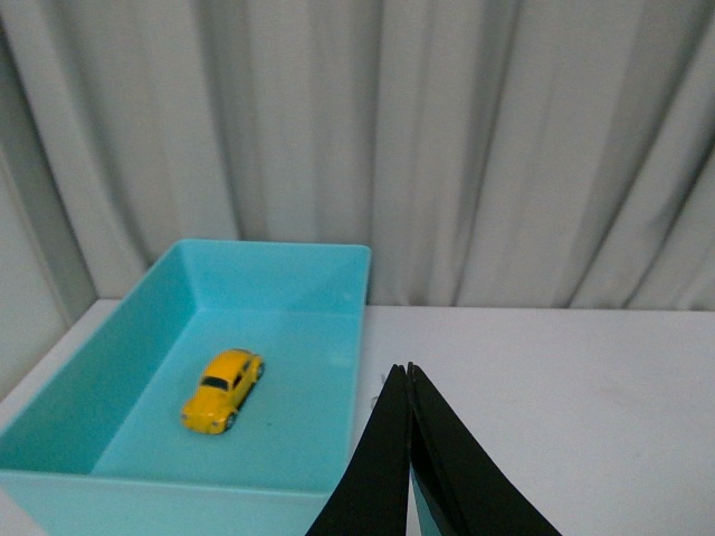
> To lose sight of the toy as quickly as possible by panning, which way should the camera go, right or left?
Right.
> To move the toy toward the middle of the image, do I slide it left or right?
Right.
